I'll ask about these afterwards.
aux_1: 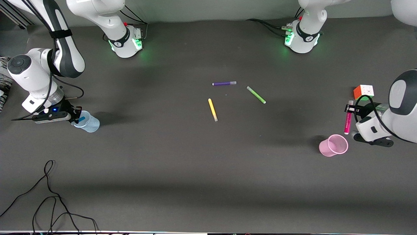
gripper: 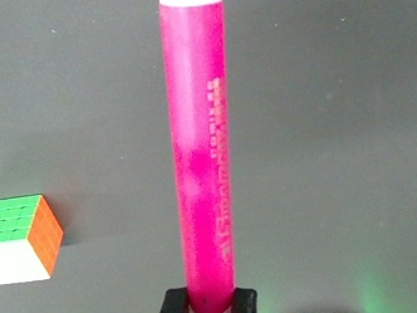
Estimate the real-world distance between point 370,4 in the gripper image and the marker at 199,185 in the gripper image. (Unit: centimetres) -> 29.3 cm.
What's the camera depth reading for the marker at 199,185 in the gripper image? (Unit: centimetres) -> 13.4 cm.
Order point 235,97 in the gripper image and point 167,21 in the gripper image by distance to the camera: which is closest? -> Point 167,21 in the gripper image.
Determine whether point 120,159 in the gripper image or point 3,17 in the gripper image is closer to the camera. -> Point 3,17 in the gripper image.
